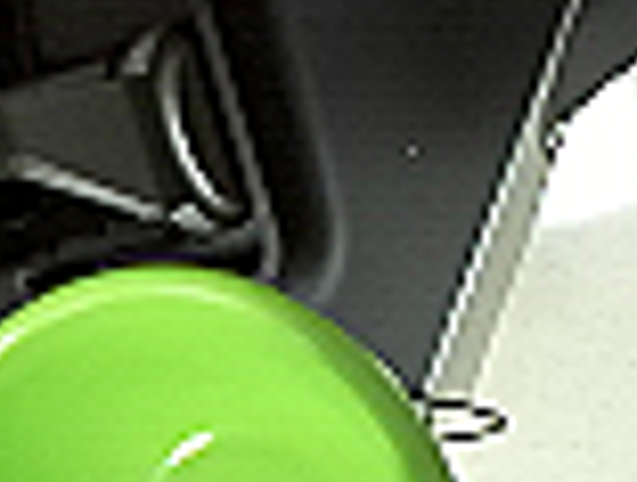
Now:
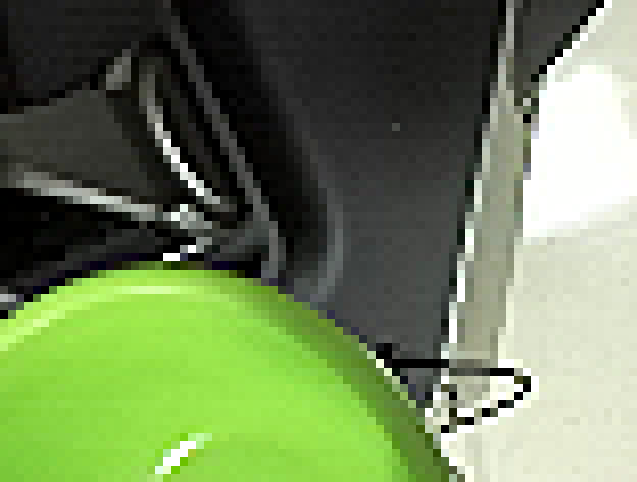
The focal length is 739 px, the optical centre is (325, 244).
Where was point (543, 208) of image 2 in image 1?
[547, 231]
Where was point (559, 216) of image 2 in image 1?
[562, 241]
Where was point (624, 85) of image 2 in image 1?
out of view
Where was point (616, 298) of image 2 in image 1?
[603, 332]
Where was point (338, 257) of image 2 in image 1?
[336, 272]
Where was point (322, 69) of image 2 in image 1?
[350, 79]
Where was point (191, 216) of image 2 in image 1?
[194, 216]
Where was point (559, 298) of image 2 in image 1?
[547, 322]
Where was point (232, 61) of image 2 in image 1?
[259, 54]
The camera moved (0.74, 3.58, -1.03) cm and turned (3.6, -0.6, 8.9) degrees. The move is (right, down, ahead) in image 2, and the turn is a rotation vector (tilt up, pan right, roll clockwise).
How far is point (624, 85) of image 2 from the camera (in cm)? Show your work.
In image 1: out of view, so can't triangulate
Depth ≈ 69.5 cm
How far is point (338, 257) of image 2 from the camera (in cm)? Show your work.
In image 1: (336, 272)
Lens distortion: small
Without the rotation = (336, 272) rotated by (-3.6, 0.6, -8.9) degrees = (352, 316)
Shift in y = 316 − 257 = 59 px
Pixels from centre = 316 − 244 = 72 px
Depth = (focal length × move down − pixels from centre × move ahead) ÷ shift = (739 × 3.58 − 72 × (-1.03)) ÷ 59 = (2645.62 − (-74.16)) ÷ 59 = 2719.78 ÷ 59 = 46.1 cm
